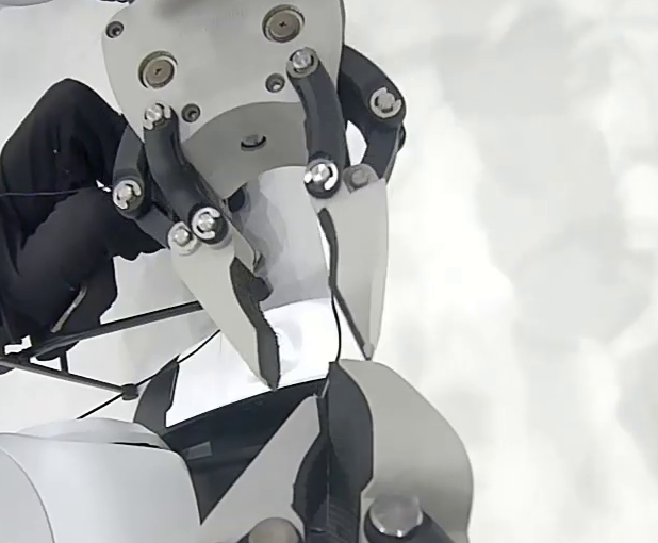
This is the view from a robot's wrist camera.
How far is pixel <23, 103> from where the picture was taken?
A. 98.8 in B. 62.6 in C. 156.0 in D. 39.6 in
A.
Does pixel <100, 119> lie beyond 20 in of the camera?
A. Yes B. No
A.
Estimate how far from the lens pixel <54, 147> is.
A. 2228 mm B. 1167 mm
B.
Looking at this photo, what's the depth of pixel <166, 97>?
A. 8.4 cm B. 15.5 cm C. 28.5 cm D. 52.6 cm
B.
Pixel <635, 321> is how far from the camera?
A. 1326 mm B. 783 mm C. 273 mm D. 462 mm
C.
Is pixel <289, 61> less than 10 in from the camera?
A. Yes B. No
A.
